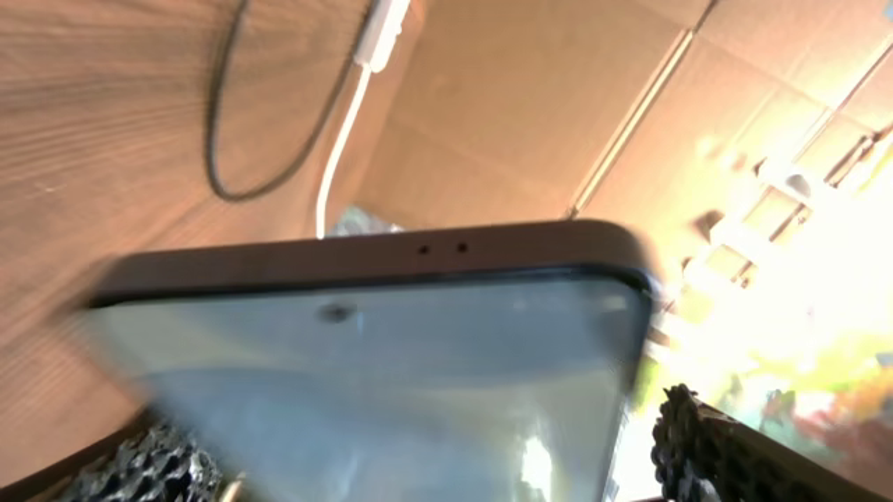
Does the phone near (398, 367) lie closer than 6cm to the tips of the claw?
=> yep
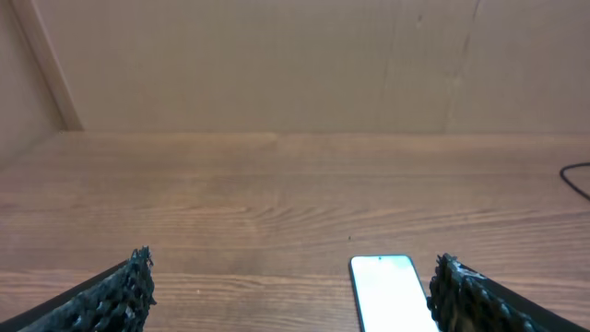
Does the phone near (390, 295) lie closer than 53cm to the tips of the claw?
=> yep
